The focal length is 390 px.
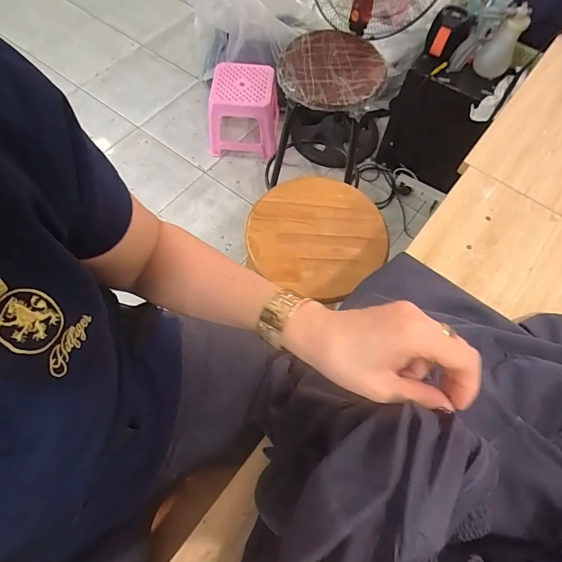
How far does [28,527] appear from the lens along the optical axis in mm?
272

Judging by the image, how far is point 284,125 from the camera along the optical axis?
5.572ft

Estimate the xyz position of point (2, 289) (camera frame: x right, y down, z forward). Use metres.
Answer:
(-0.141, 0.004, 0.195)

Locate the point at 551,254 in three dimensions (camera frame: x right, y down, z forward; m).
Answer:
(0.404, -0.040, 0.577)

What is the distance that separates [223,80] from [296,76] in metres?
0.558

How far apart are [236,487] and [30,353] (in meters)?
0.311

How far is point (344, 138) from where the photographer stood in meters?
1.592

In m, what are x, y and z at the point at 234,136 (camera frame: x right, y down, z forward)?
(-0.208, -0.644, 1.721)

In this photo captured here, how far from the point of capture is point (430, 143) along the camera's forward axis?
55.47 inches

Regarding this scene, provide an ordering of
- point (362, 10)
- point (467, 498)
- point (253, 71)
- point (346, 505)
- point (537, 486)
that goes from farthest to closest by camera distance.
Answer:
point (253, 71), point (362, 10), point (537, 486), point (467, 498), point (346, 505)

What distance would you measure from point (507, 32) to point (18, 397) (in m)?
1.443

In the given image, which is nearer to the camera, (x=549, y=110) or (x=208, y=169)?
(x=549, y=110)

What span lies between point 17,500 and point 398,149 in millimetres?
1571

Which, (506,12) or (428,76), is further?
(428,76)

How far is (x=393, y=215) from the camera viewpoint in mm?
1550

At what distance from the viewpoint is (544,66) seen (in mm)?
732

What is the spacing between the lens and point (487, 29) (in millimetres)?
1106

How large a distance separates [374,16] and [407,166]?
1.789ft

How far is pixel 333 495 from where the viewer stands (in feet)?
0.827

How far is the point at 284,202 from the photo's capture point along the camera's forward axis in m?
0.795

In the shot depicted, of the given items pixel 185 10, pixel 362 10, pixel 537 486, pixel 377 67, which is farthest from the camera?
pixel 185 10

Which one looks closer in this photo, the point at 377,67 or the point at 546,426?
the point at 546,426

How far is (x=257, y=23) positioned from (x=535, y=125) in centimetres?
117.0
